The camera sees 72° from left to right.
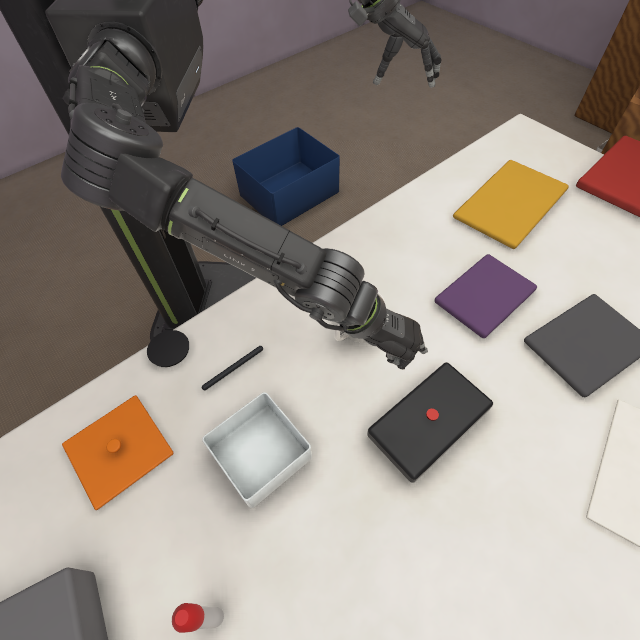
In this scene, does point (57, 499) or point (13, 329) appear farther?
point (13, 329)

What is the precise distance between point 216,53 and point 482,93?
68.10 inches

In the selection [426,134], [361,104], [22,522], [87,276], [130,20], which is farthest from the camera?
[361,104]

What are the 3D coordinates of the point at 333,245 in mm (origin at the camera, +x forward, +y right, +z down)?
(1099, 34, -187)

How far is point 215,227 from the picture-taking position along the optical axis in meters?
0.466

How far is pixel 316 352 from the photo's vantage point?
927 millimetres

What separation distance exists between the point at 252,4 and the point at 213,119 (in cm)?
77.0

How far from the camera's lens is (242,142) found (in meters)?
2.593

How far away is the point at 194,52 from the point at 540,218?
0.900 meters

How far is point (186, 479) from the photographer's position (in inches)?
30.98

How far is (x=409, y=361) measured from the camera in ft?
1.966

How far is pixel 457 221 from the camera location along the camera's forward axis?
3.726ft

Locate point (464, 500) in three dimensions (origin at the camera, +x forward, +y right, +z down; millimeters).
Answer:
(755, 249, 312)

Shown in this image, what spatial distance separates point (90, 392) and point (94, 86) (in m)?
0.579

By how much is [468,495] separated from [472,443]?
9.5 cm

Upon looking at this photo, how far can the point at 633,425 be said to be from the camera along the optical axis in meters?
0.816

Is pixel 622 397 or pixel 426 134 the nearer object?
pixel 622 397

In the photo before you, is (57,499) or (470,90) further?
(470,90)

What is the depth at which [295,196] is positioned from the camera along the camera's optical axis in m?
2.112

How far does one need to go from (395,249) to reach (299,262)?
642 millimetres

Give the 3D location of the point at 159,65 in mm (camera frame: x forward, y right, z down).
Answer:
(761, -279, -443)

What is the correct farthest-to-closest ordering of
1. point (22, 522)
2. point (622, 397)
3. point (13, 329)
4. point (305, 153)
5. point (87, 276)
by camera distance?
point (305, 153), point (87, 276), point (13, 329), point (622, 397), point (22, 522)

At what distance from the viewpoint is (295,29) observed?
305.7 cm
